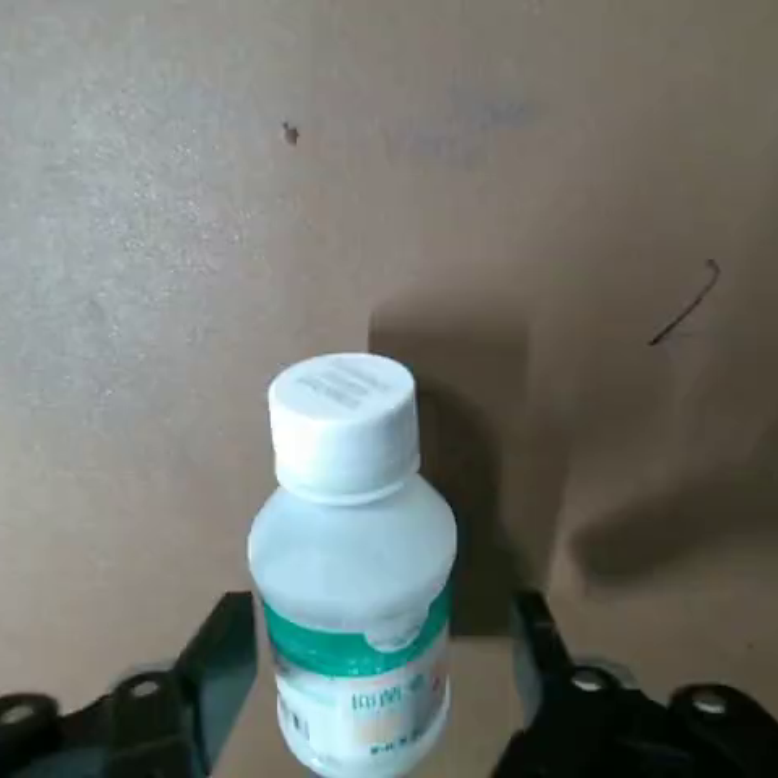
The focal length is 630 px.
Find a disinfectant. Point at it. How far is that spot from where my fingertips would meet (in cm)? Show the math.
Where the fingertips would meet: pixel (387, 611), depth ≈ 15.6 cm
Disinfectant: pixel (352, 538), depth ≈ 12.3 cm
Forward = object depth − fingertip depth = 12.3 − 15.6 = -3.3 cm
Right of the fingertips ≈ -0.5 cm
Down from the fingertips ≈ -2.6 cm
Total distance = √(forward² + right² + down²) = √((-3.3)² + (-0.5)² + (-2.6)²) = 4.2 cm
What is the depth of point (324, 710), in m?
0.140
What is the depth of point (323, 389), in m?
0.123
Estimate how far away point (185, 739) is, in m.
0.088
